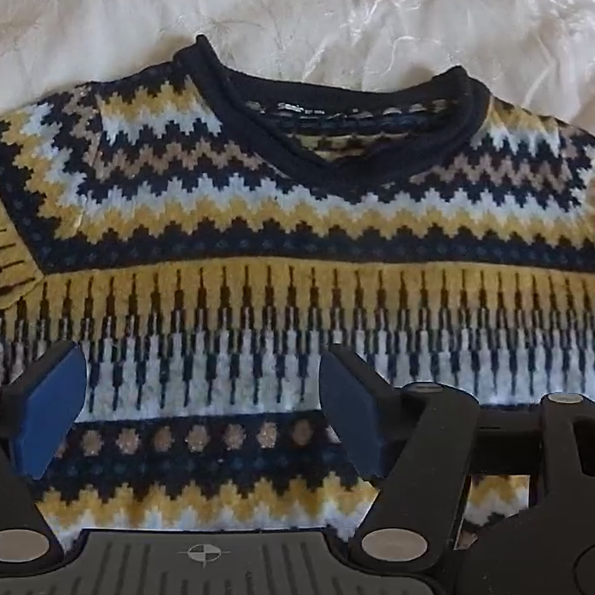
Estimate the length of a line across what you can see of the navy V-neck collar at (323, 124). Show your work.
True span ≈ 15.3 cm
Opposite edges: (213, 112), (469, 142)
Apparent span = √((469 − 213)² + (142 − 112)²) = 258 px
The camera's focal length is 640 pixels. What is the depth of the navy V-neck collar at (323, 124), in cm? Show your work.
Distance = focal length × true span / apparent span = 640 × 15.3 / 258 = 38.0 cm
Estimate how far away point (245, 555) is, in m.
0.060
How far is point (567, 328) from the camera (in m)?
0.292
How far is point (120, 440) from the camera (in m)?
0.268
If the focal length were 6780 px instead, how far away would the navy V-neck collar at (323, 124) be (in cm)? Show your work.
Distance = focal length × true span / apparent span = 6780 × 15.3 / 258 = 402.1 cm
